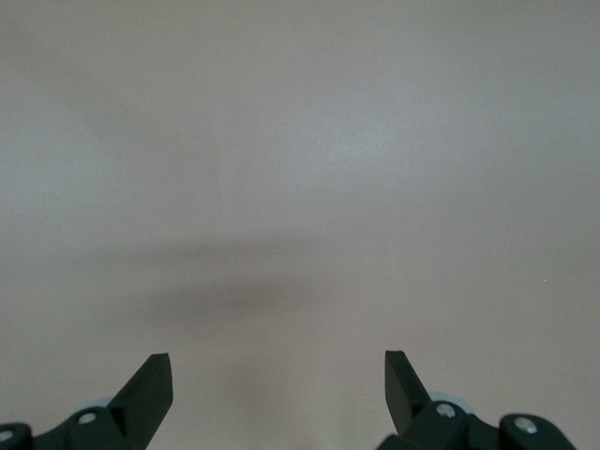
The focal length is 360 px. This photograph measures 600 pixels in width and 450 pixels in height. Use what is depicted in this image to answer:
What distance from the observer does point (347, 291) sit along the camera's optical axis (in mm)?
656

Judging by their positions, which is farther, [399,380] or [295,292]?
[295,292]

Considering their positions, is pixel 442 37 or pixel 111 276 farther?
pixel 111 276

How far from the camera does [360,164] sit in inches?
24.79

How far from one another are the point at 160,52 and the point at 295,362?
0.60 m

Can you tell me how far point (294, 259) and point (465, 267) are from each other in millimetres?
306

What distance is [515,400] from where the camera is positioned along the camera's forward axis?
674 mm

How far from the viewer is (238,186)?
0.64 m

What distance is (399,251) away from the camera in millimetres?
646

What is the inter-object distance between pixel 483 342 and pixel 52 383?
816 mm

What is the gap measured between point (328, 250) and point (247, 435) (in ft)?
1.28

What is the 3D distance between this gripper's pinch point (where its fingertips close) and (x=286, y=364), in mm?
547

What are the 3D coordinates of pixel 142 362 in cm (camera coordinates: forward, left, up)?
(67.7, 30.1, -25.5)

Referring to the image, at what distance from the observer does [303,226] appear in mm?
644

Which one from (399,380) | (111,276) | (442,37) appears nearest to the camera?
(399,380)

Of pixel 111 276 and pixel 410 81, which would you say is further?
pixel 111 276

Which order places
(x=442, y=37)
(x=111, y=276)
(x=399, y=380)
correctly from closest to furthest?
(x=399, y=380), (x=442, y=37), (x=111, y=276)

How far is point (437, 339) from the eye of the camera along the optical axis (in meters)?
0.66

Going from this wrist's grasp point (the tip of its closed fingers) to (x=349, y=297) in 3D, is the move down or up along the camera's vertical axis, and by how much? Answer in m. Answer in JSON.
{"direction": "down", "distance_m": 0.069}

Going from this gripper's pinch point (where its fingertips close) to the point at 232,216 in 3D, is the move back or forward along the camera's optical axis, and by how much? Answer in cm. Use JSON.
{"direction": "forward", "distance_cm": 48.0}

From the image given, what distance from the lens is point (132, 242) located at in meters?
0.65

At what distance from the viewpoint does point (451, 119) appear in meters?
0.62

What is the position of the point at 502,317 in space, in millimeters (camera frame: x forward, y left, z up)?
(656, -366, -166)

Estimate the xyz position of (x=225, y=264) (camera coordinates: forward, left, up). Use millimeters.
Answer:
(654, 138, -69)

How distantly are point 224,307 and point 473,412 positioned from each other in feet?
1.67

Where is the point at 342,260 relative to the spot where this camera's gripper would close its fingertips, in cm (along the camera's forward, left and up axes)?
(48.5, -8.3, 0.0)

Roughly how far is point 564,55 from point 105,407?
0.78 meters
